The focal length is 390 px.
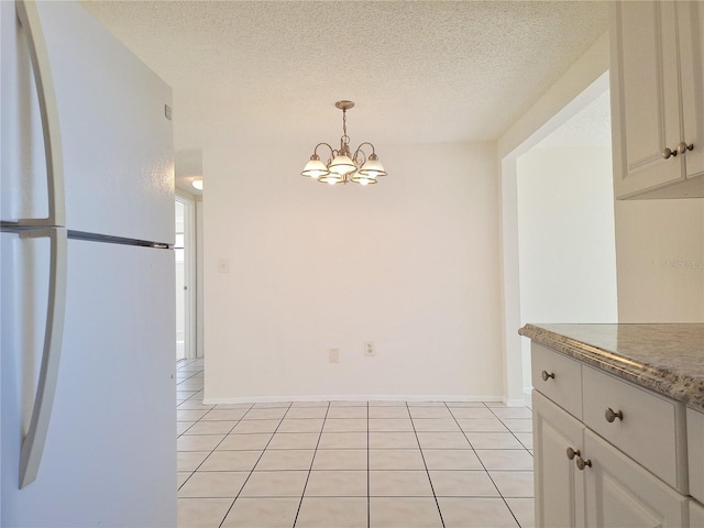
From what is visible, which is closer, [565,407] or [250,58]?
[565,407]

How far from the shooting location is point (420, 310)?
3420 mm

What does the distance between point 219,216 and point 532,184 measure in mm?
2807

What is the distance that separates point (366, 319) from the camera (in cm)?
343

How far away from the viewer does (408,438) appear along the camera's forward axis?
8.59ft

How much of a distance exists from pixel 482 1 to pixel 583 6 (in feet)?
1.39

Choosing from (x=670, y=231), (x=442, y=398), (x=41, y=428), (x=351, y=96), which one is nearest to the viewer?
(x=41, y=428)

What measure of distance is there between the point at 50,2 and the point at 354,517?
6.61 ft

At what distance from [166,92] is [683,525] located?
1.65 m

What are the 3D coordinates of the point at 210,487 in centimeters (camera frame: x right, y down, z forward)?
(-73, 115, 203)

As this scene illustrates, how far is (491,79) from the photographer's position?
2260 millimetres

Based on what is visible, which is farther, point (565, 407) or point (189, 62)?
point (189, 62)

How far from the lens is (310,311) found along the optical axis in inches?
135

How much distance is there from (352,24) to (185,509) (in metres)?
2.33

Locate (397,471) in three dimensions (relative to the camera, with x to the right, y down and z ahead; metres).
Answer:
(0.25, 1.14, 2.17)

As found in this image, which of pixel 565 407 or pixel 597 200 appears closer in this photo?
pixel 565 407

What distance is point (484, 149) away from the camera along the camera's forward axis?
343cm

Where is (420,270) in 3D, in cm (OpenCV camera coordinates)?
(60, 5, 342)

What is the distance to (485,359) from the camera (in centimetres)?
341

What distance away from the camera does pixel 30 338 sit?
73 centimetres

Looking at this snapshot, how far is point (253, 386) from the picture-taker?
3.43 m

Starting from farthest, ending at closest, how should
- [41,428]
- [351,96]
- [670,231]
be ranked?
[351,96], [670,231], [41,428]

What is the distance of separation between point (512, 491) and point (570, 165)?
2.81 meters
